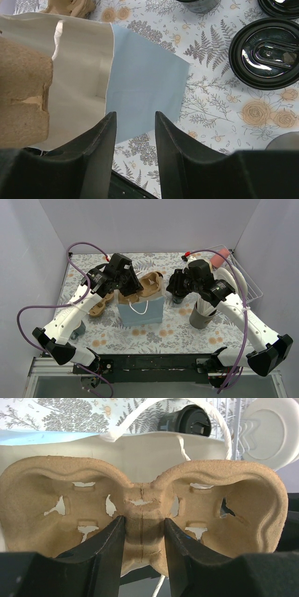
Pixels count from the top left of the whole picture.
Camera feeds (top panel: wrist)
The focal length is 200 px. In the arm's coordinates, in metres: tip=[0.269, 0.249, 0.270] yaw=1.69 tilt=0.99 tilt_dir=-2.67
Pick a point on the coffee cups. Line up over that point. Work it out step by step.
Coffee cups: at (197, 0)
Where the gripper would land: (199, 105)
Gap right in the image ~ 0.017 m
Gap up in the image ~ 0.154 m
Image right, in the arm's axes = (cos(yaw), sin(yaw)) = (cos(1.69), sin(1.69)) = (-0.119, 0.993)
Image up, in the arm's axes = (-sin(yaw), cos(yaw)) = (-0.993, -0.119)
Move = gap right * image right + gap up * image up = 0.017 * (-0.119, 0.993) + 0.154 * (-0.993, -0.119) = (-0.155, -0.001) m
Goal = tip + move = (0.269, 0.249) + (-0.155, -0.001) = (0.114, 0.248) m
Distance to move = sqrt((-0.155)**2 + (-0.001)**2) = 0.155 m
Already lined up (within 0.02 m)? 0.155 >= 0.02, so no
